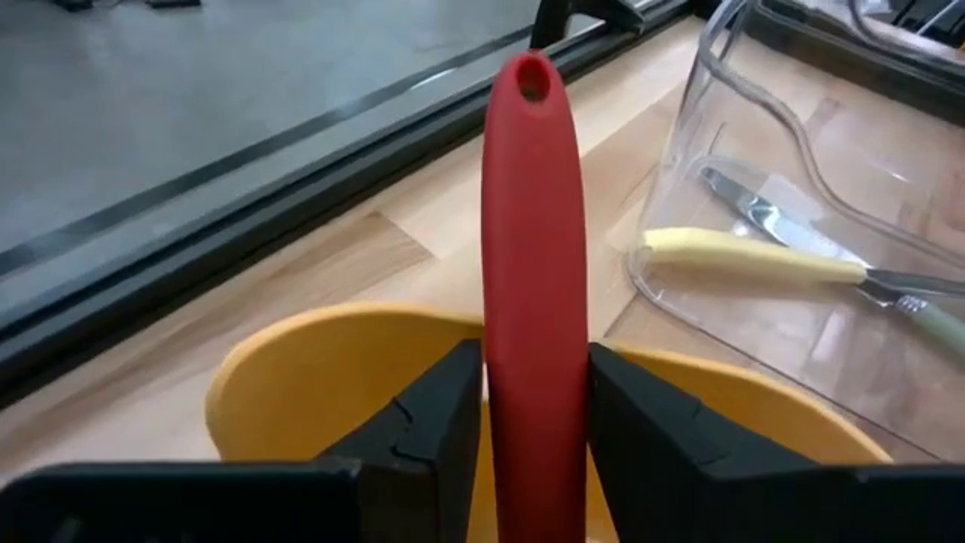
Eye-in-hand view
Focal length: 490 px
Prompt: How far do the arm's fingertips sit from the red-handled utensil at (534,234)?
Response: 34 mm.

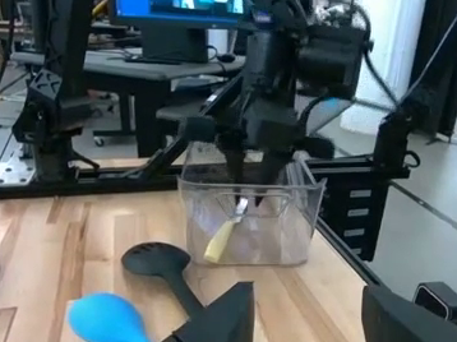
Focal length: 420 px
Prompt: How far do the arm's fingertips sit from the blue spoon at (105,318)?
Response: 329 mm.

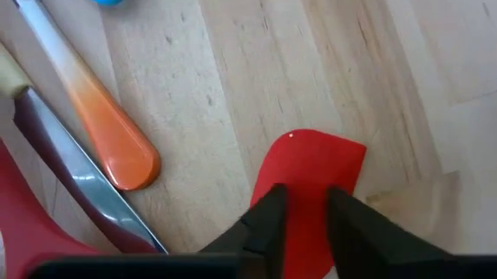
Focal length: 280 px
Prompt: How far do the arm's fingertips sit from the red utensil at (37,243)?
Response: 95 mm.

